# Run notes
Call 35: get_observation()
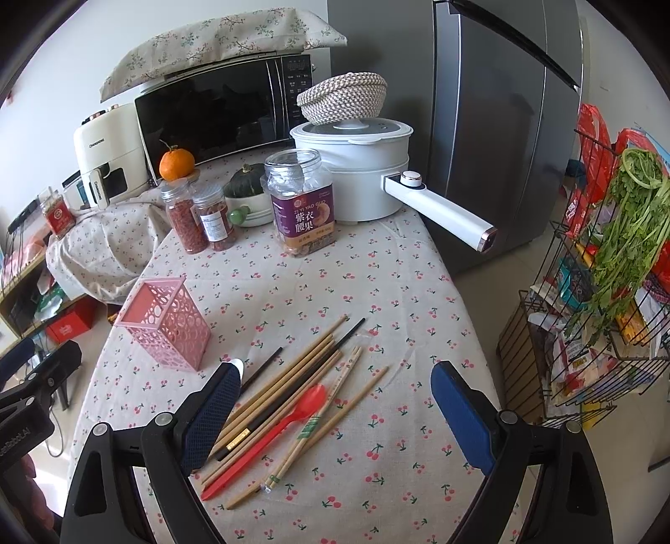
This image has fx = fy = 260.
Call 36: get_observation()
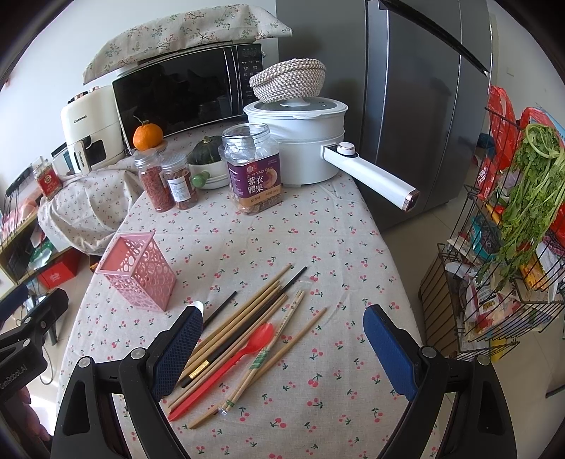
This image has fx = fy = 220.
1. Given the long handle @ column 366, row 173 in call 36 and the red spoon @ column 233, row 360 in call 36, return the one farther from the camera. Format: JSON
{"answer": "long handle"}
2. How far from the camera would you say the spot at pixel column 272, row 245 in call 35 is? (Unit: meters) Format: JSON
{"answer_m": 0.456}
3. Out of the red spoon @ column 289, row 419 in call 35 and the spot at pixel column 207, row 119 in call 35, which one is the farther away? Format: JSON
{"answer": "spot at pixel column 207, row 119 in call 35"}
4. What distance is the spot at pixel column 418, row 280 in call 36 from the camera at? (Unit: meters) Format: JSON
{"answer_m": 0.644}
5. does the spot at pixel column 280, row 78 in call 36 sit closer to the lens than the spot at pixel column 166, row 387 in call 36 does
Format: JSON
{"answer": false}
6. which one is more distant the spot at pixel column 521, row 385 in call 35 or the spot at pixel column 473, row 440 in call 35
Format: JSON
{"answer": "spot at pixel column 521, row 385 in call 35"}
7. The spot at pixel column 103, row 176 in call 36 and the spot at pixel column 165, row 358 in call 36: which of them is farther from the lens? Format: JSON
{"answer": "spot at pixel column 103, row 176 in call 36"}
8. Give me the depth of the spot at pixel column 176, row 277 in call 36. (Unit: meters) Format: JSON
{"answer_m": 0.331}
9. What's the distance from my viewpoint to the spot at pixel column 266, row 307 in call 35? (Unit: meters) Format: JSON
{"answer_m": 0.360}
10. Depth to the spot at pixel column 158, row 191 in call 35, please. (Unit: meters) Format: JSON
{"answer_m": 0.535}
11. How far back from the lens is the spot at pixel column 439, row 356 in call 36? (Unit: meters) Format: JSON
{"answer_m": 0.062}
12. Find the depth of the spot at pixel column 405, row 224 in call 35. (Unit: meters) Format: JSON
{"answer_m": 0.482}
